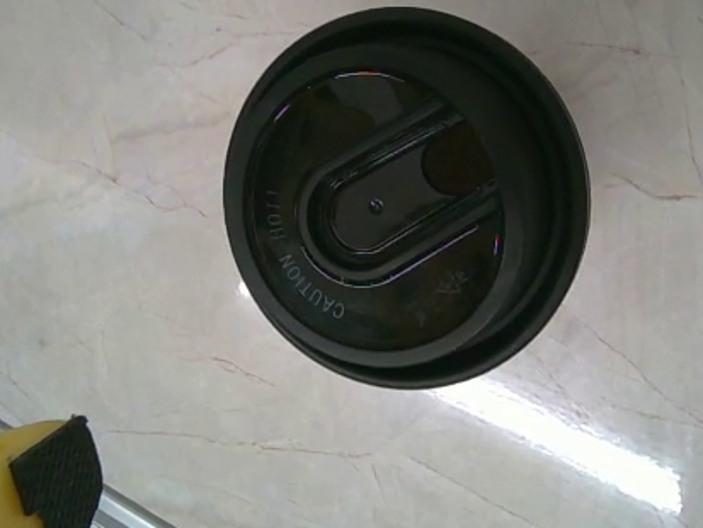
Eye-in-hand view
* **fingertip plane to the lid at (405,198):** 6.3 centimetres
